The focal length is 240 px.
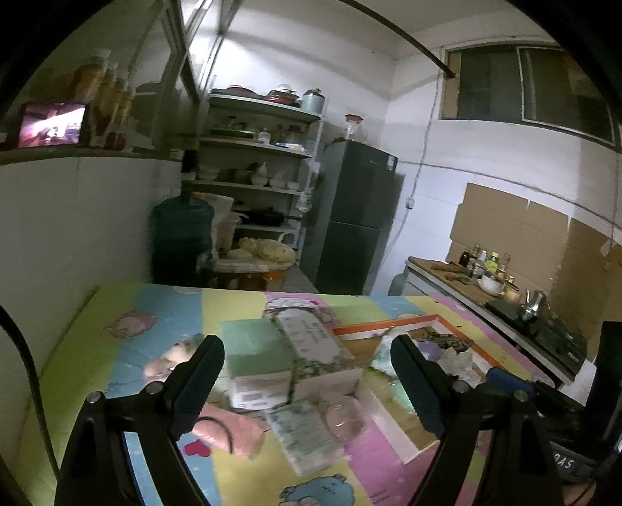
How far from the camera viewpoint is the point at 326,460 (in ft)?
0.566

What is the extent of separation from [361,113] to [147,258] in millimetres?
2546

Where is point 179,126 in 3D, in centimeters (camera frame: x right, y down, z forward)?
(-93.9, -104.9, 130.5)

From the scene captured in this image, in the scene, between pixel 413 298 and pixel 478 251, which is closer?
pixel 413 298

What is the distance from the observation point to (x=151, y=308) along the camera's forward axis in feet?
1.141

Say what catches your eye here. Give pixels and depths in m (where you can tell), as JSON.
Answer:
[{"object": "clear-wrapped tissue packet", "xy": [307, 432]}, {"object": "green pack", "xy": [253, 346], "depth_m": 0.240}, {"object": "patchwork mat", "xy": [163, 308], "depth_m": 0.360}, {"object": "small plush bear", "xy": [171, 358], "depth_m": 0.235}, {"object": "pink plush toy", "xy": [229, 428], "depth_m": 0.181}, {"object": "floral tissue pack", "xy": [311, 346], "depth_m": 0.272}]

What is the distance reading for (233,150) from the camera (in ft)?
6.142

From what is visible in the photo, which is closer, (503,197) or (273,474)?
(273,474)

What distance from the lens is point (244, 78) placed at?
1671mm

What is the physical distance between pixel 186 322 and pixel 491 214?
5.989 ft

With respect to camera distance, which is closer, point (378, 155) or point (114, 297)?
point (114, 297)

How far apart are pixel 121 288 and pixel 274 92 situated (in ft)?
6.490

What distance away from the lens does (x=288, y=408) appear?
0.223 m

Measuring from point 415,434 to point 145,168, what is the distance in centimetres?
96.2

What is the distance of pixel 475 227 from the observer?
1417mm

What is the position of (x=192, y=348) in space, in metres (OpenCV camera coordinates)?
(-0.143, 0.094, 0.257)

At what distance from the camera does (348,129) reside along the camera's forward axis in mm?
2019

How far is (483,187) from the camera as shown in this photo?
1.333m
